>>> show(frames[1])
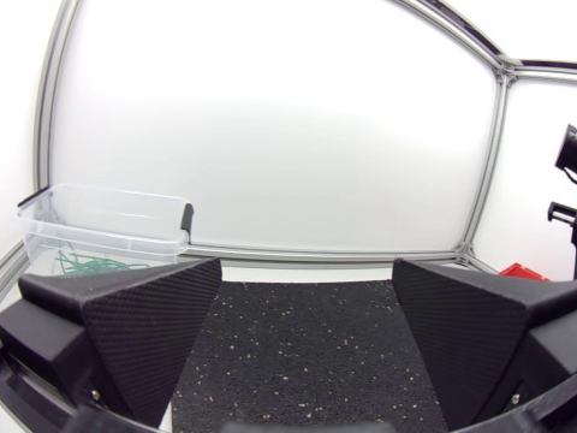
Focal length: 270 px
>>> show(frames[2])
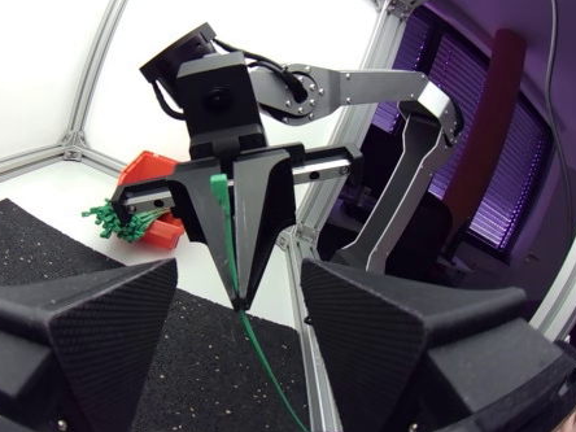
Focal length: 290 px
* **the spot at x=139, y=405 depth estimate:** 9.0 inches
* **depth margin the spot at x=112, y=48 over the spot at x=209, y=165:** 17.5 inches
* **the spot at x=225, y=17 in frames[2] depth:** 24.6 inches
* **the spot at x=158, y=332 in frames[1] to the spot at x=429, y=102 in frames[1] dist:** 32.8 inches
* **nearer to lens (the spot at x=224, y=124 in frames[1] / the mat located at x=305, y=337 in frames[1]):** the mat located at x=305, y=337 in frames[1]
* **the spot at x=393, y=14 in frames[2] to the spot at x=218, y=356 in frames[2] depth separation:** 10.7 inches
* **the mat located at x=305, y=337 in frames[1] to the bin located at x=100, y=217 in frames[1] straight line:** 16.7 inches
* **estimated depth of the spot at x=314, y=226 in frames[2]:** 31.9 inches
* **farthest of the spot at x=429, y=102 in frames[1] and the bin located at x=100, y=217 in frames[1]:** the spot at x=429, y=102 in frames[1]
